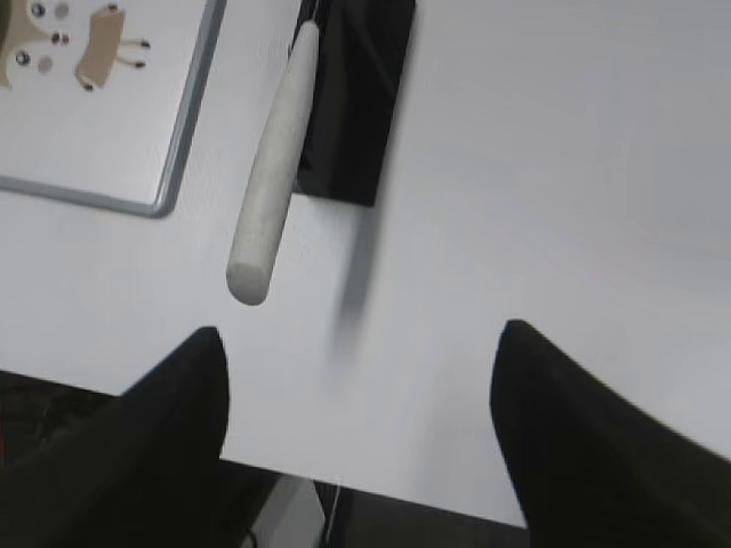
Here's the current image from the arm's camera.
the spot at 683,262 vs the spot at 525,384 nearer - the spot at 525,384
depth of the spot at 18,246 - 0.387 meters
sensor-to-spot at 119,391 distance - 0.375 meters
